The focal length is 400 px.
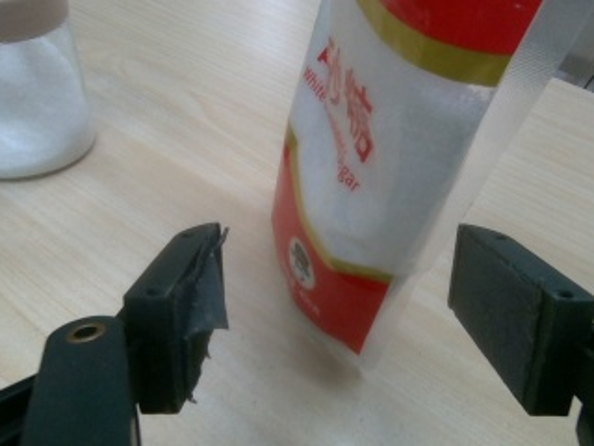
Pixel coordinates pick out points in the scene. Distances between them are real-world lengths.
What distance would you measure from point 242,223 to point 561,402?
176mm

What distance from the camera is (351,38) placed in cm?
11.1

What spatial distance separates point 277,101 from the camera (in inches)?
12.69

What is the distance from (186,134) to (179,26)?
0.18 m

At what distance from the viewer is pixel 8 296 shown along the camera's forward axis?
17.5 centimetres

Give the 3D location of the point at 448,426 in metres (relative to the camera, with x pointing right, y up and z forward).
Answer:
(0.063, -0.084, 0.166)

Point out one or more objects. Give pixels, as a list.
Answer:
- glass jar (2, 103)

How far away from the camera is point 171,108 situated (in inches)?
11.48

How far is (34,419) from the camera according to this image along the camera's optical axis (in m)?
0.05

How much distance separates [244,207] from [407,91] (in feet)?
0.50

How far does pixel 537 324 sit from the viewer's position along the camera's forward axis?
0.07m

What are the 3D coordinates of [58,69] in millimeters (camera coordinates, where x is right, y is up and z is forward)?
(-119, 76, 200)

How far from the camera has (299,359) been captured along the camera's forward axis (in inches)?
6.93

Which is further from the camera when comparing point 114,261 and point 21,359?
point 114,261

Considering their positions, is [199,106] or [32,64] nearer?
[32,64]

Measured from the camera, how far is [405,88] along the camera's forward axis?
93 mm

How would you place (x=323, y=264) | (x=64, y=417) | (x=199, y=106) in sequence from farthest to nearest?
(x=199, y=106) → (x=323, y=264) → (x=64, y=417)

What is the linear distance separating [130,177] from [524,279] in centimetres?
21.8
